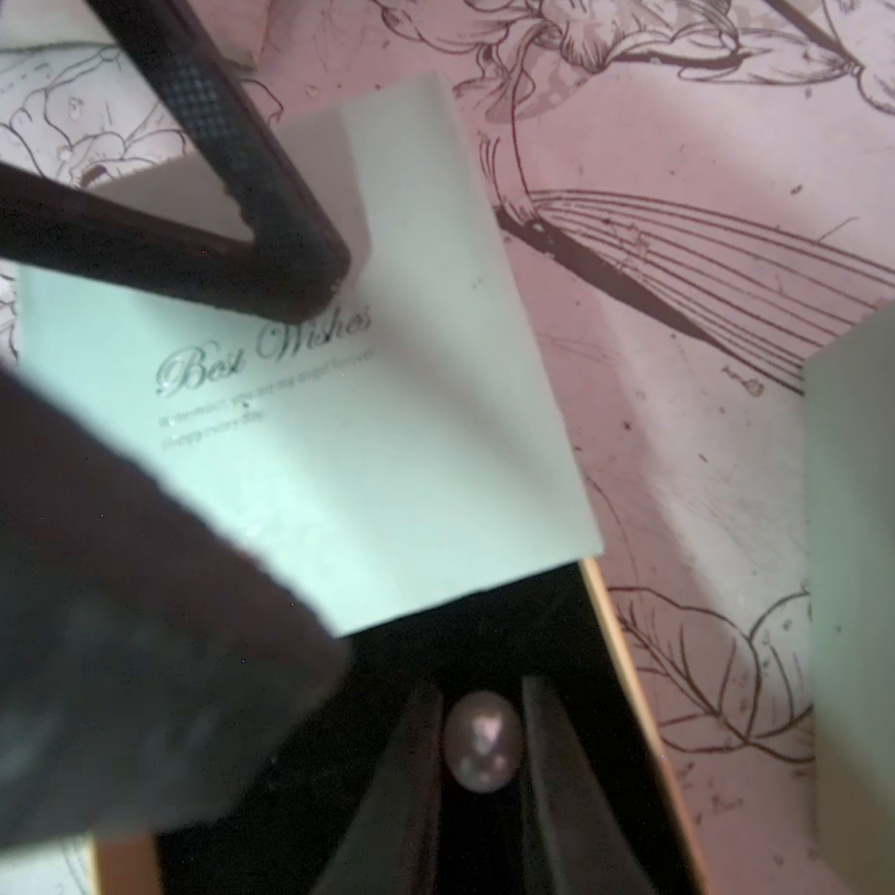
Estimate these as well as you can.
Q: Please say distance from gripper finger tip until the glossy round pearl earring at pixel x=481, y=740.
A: roughly 1.3 centimetres
